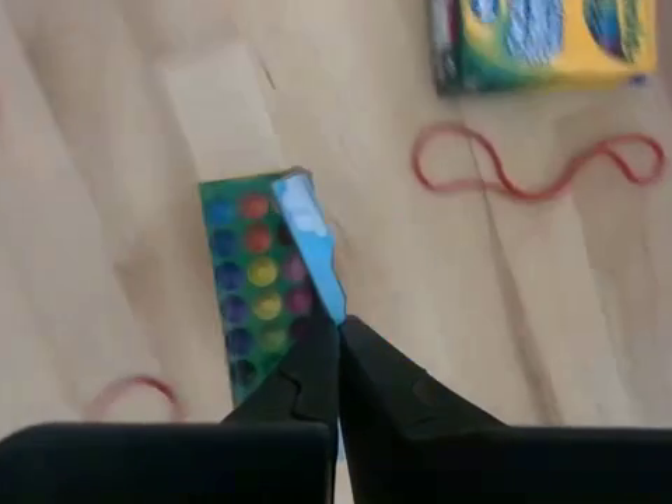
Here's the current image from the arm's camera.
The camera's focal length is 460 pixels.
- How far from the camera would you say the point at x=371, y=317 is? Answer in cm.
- That's 23.3cm.
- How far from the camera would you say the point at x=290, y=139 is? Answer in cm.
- That's 21.6cm.
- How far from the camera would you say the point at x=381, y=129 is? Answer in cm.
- That's 22.5cm.
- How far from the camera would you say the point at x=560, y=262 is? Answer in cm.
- That's 25.2cm.
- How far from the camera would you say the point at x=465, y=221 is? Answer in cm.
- That's 23.9cm.
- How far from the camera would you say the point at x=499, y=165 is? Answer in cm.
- That's 23.8cm.
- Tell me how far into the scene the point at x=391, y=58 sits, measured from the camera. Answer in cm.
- The depth is 22.3cm.
